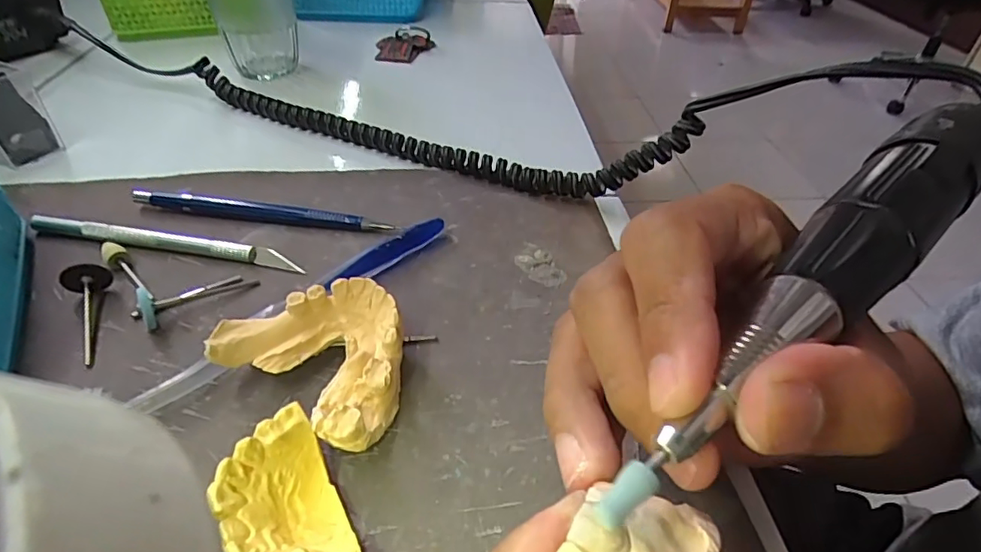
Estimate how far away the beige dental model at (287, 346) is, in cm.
19.8
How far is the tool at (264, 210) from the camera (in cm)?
27.8
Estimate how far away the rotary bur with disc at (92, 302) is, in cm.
21.9
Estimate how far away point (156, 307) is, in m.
0.226
